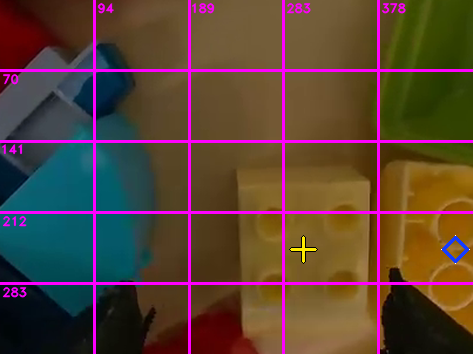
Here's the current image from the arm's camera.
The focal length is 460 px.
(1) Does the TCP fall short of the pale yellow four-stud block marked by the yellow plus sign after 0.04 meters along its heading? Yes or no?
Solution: No.
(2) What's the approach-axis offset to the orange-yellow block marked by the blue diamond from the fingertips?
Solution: Roughly 0.021 meters.
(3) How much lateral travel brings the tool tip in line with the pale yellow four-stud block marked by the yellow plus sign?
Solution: Just about 0.011 meters to the right.
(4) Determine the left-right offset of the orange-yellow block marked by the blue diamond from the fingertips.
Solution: That's 0.049 meters to the right.
